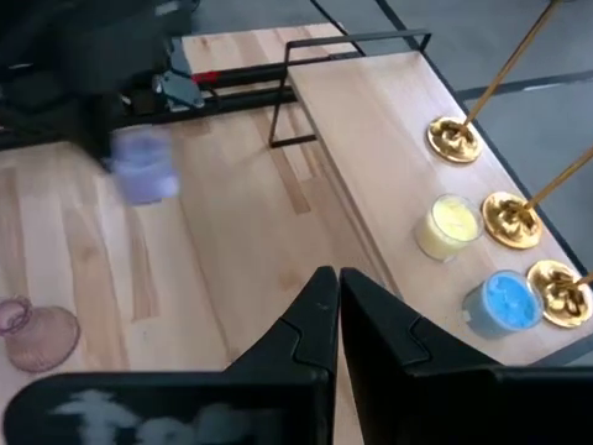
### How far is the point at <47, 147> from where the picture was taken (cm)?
54.9 cm.

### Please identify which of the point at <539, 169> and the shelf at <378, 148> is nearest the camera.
The shelf at <378, 148>.

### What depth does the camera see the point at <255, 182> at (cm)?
57.4 cm.

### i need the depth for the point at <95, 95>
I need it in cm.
24.6 cm.

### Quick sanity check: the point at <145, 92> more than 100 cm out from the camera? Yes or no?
No.

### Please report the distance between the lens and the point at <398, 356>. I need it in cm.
6.3 cm.

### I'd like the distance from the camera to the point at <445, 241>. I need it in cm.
35.7 cm.

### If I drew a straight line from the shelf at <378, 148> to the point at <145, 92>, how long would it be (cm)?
34.4 cm.

